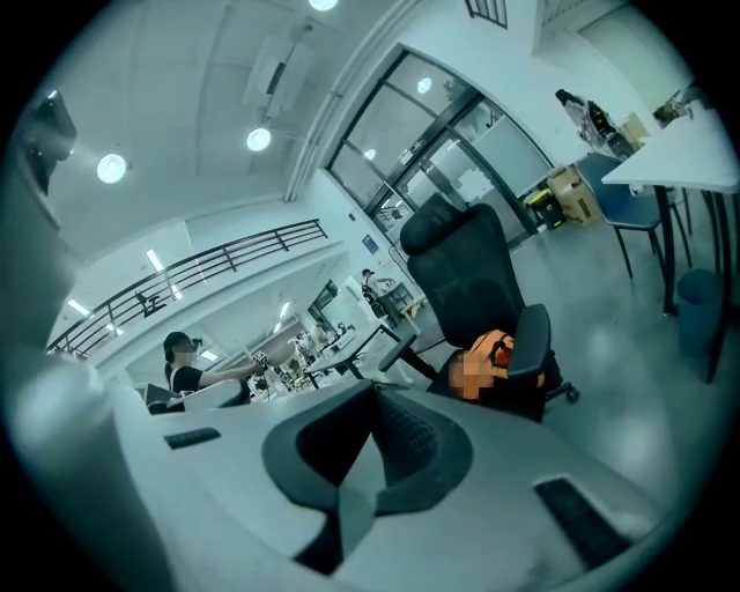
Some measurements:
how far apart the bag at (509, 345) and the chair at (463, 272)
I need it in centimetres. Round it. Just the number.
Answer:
35
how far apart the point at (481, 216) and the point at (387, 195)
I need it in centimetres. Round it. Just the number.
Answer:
364
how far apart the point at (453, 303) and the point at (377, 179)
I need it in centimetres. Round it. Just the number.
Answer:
394
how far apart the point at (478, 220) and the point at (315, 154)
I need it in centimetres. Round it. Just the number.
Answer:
479
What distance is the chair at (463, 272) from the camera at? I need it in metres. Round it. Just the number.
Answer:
0.69
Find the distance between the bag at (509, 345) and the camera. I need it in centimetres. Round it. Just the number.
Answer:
45
